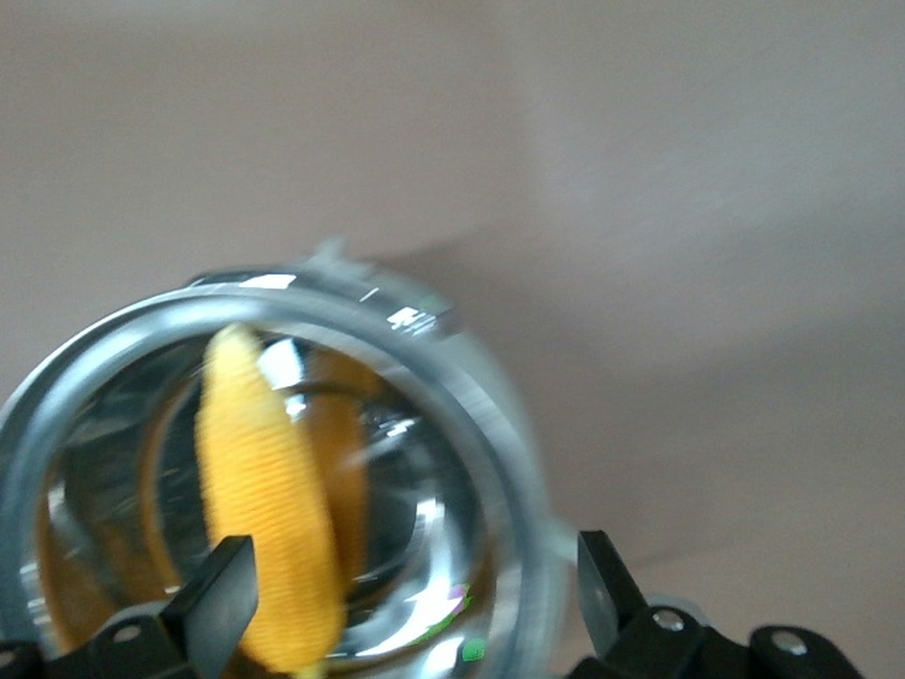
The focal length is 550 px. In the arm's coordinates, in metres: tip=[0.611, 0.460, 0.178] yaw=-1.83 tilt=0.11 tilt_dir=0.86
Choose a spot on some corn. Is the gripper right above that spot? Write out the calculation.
Corn: at (262, 491)
Spot straight below the gripper: (448, 460)
Gap right in the image ≈ -0.066 m
Gap up in the image ≈ 0.000 m
Image right, in the arm's axes = (cos(yaw), sin(yaw)) = (cos(-1.83), sin(-1.83)) = (-0.256, -0.967)
Image up, in the arm's axes = (-sin(yaw), cos(yaw)) = (0.967, -0.256)
Move = gap right × image right + gap up × image up = -0.066 × (-0.256, -0.967) + 0.000 × (0.967, -0.256) = (0.017, 0.064) m
New position = tip + move = (0.611, 0.460) + (0.017, 0.064) = (0.628, 0.524) m
Length of the move = √(0.017² + 0.064²) = 0.066 m
Lined up (within 0.02 m)? 0.066 ≥ 0.02, so no
